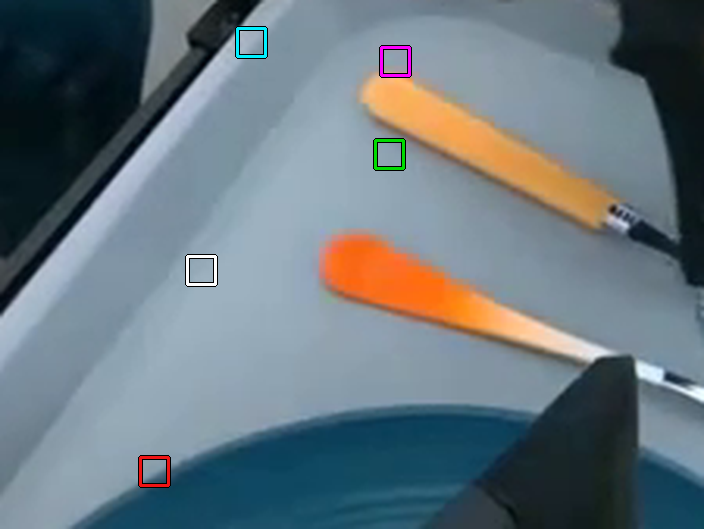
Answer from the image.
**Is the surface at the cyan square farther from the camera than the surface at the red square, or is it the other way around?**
surface at the cyan square

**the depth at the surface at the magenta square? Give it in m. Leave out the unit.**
0.364

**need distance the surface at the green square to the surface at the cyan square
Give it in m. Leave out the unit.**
0.057

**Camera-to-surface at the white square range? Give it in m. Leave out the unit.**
0.329

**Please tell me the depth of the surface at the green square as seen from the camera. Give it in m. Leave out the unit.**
0.345

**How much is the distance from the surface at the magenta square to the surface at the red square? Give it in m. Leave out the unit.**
0.159

